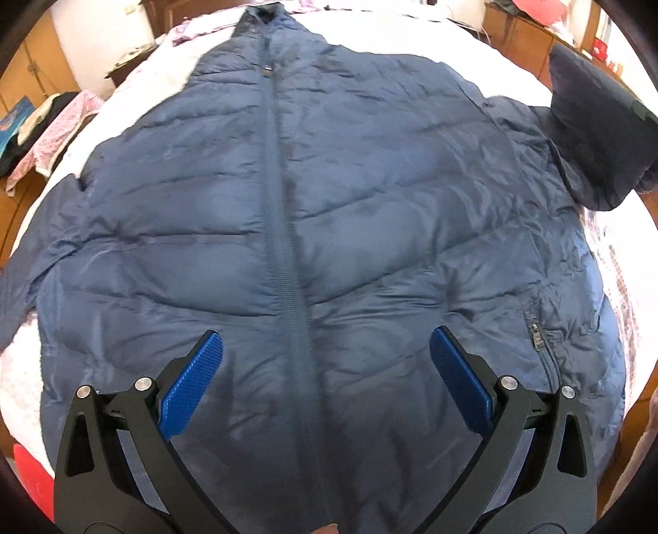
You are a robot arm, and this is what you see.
(1) ok so point (263, 131) and point (259, 277), which one is further away from the camera in this shot
Solution: point (263, 131)
(2) How far off is point (340, 409) from point (124, 212)?
Solution: 9.9 inches
(3) Depth to point (237, 108), please.
Solution: 9.3 inches
(4) From where the camera is, is point (340, 409) the more distant one compared to point (198, 87)? True or false?
Solution: false
(5) Estimate how far from the lens point (124, 212) is.
Solution: 7.3 inches
(6) How far back from the lens is point (197, 431)?
Solution: 4.0 inches
(7) How far do you reckon point (259, 277) is from point (237, 108)?
Solution: 8.4 inches
